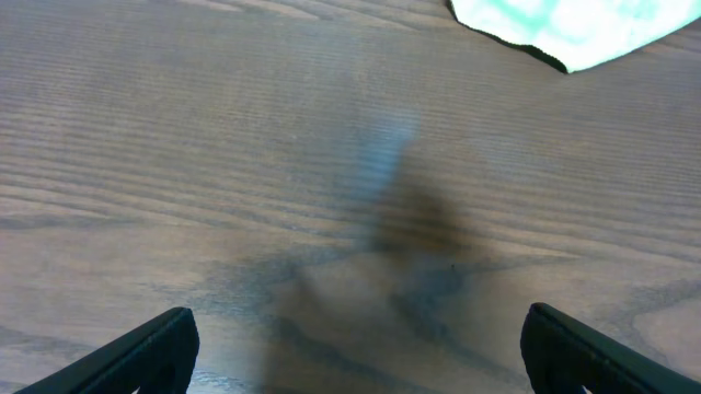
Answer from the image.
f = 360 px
[INFO] hand-cam up/down offset from the tool axis to the cloth at (585,31) (inches; count down as positive): -2.7
[INFO] the cloth at (585,31) lateral side vs the fingertips: right
[INFO] the cloth at (585,31) approach depth from the jaw tips (inches): 9.7
